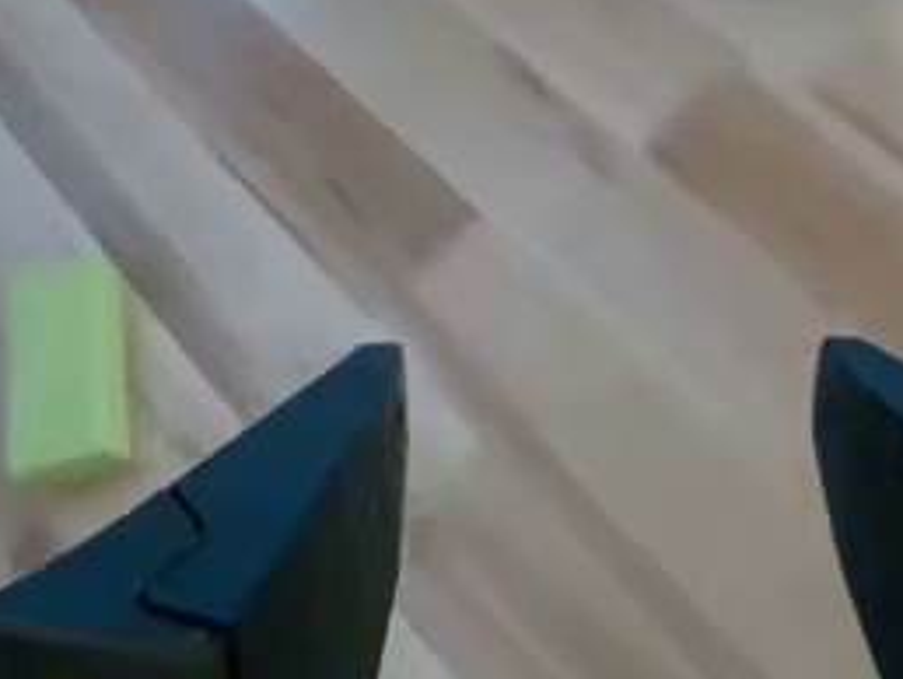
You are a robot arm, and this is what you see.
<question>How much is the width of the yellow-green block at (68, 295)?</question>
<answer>Around 3.4 centimetres.</answer>
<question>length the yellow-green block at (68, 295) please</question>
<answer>Around 6.3 centimetres.</answer>
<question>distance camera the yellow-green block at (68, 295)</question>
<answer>Around 32.4 centimetres.</answer>
